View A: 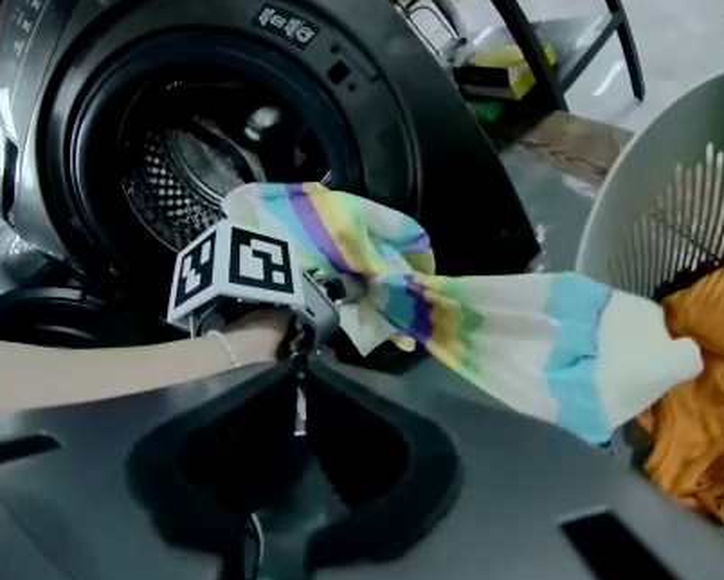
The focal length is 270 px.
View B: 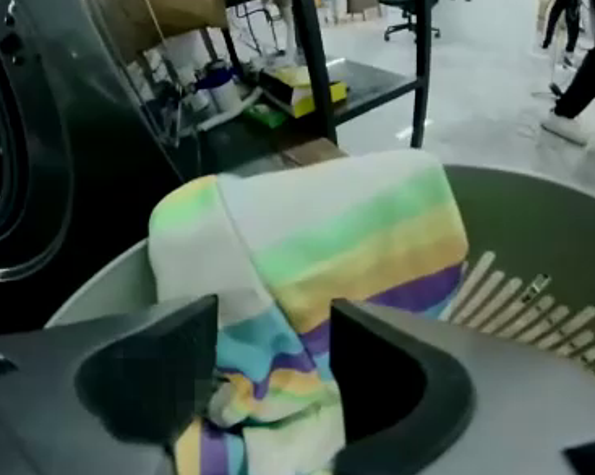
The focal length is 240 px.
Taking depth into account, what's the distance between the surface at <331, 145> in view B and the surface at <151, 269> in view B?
approximately 600 millimeters
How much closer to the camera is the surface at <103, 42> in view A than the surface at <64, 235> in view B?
127 millimeters
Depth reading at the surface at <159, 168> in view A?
approximately 505 millimeters
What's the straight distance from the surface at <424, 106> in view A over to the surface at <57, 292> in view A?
approximately 536 millimeters
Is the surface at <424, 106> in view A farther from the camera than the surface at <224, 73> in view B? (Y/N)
N
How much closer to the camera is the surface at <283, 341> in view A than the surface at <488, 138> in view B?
728 millimeters
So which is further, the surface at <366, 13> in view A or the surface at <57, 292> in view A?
the surface at <57, 292> in view A
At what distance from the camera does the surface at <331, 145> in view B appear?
approximately 632 millimeters
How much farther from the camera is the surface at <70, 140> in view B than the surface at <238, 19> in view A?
28 millimeters
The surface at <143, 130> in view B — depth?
approximately 205 millimeters
